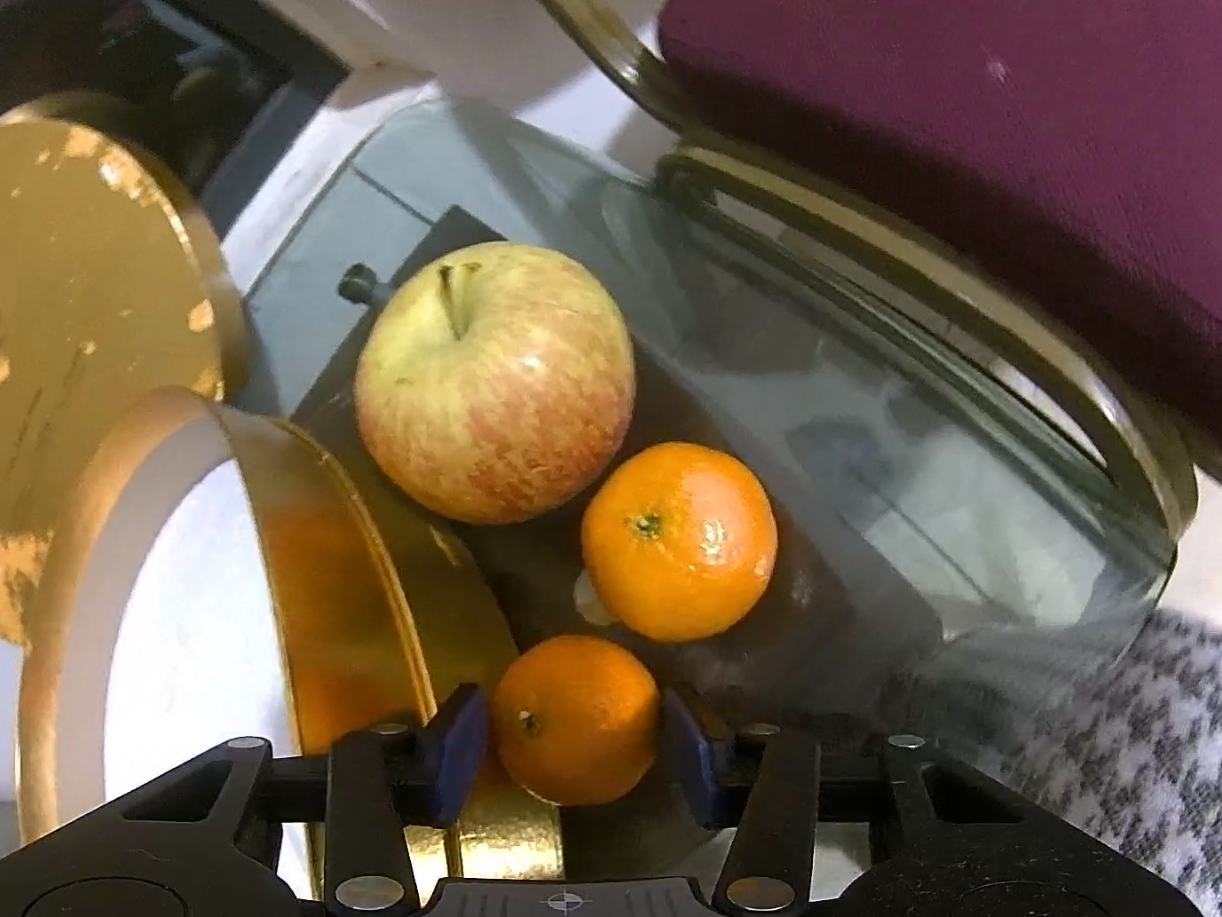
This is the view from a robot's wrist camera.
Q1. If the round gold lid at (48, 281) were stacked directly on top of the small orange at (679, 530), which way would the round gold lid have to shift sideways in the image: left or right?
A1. Right.

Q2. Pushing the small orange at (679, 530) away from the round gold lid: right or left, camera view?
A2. Right.

